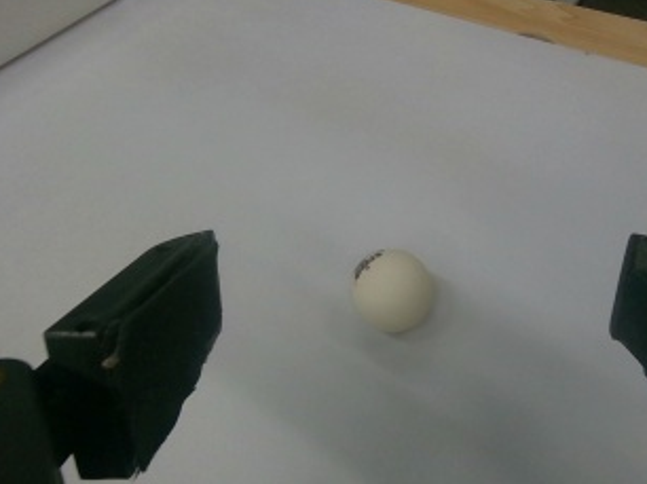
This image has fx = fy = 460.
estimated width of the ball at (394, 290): 3.9cm.
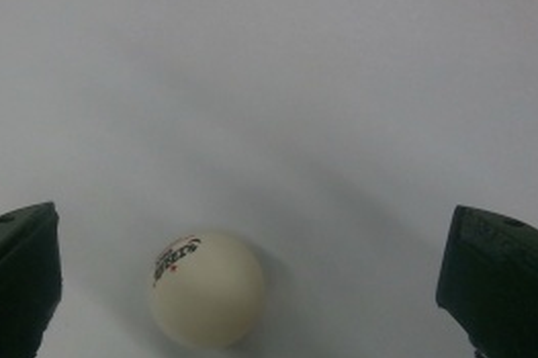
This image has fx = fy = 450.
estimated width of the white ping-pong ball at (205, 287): 3.7cm.
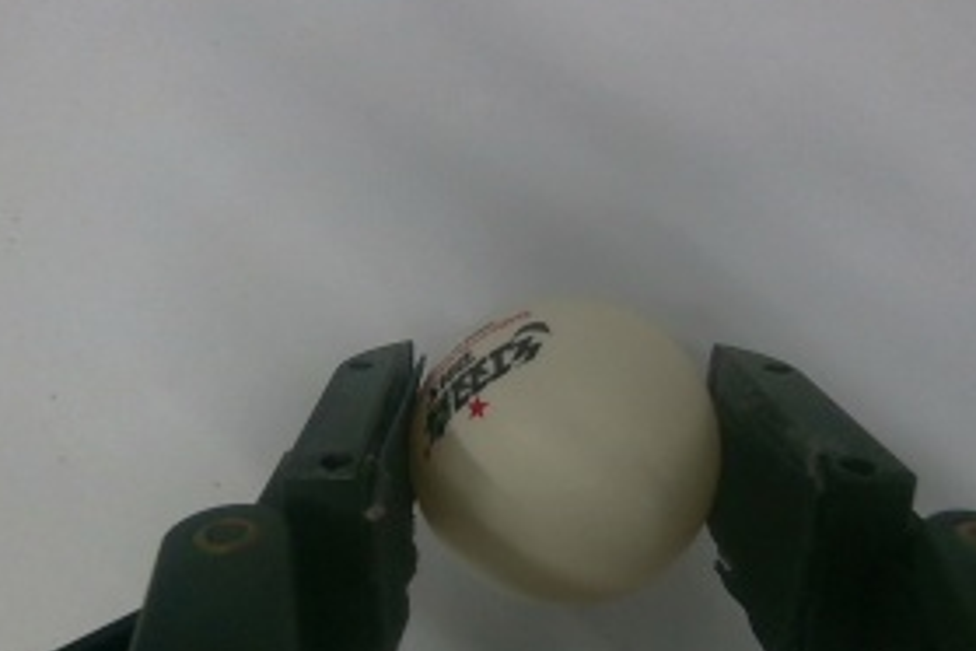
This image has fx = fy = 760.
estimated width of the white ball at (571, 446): 3.6cm.
